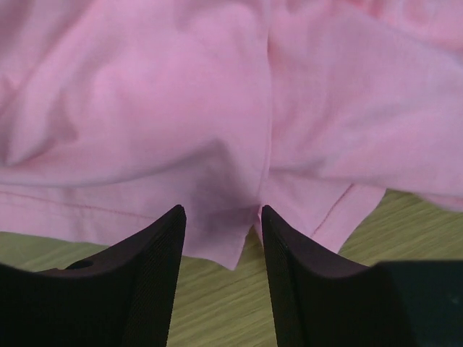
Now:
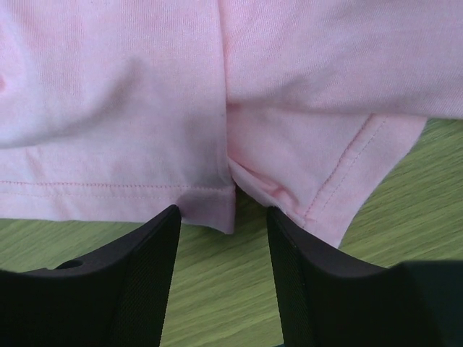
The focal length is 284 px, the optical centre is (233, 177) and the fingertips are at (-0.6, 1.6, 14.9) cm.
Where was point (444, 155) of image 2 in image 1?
[394, 211]
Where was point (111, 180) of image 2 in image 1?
[140, 211]
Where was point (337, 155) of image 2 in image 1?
[327, 210]
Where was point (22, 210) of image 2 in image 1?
[38, 227]
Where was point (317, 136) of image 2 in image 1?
[316, 196]
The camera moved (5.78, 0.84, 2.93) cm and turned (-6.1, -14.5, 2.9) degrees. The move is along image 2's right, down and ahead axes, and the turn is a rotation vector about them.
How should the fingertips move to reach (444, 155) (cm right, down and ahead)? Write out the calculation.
Same point in image 1: (394, 211)
Lens distortion: small
Without the rotation = (394, 211) rotated by (6.1, 14.5, -2.9) degrees = (507, 172)
Disparity in x = 507 - 444 = 63 px
Pixels from centre = 507 - 233 = 274 px
Depth = (focal length * move right - pixels from centre * move ahead) / disparity = (284 * 5.78 - 274 * 2.93) / 63 = (1641.52 - 802.82) / 63 = 838.7 / 63 = 13.3 cm
Right of the camera = (x - centre x) * depth / focal length = (444 - 233) * 13.3 / 284 = 9.9 cm
Down from the camera = (y - centre y) * depth / focal length = (155 - 177) * 13.3 / 284 = -1.0 cm
Offset = (right, down, depth) - fingertips = (9.9, -1.0, 13.3) - (-0.6, 1.6, 14.9) = (10.5, -2.6, -1.6) cm
Is that point where the fingertips would close? no
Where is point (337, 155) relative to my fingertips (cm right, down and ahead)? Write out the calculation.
Same point in image 1: (327, 210)
Lens distortion: small
Without the rotation = (327, 210) rotated by (6.1, 14.5, -2.9) degrees = (416, 174)
Disparity in x = 416 - 337 = 79 px
Pixels from centre = 416 - 233 = 183 px
Depth = (focal length * move right - pixels from centre * move ahead) / disparity = (284 * 5.78 - 183 * 2.93) / 79 = (1641.52 - 536.19) / 79 = 1105.33 / 79 = 14.0 cm
Right of the camera = (x - centre x) * depth / focal length = (337 - 233) * 14.0 / 284 = 5.1 cm
Down from the camera = (y - centre y) * depth / focal length = (155 - 177) * 14.0 / 284 = -1.1 cm
Offset = (right, down, depth) - fingertips = (5.1, -1.1, 14.0) - (-0.6, 1.6, 14.9) = (5.7, -2.7, -0.9) cm
Is that point where the fingertips would close? no
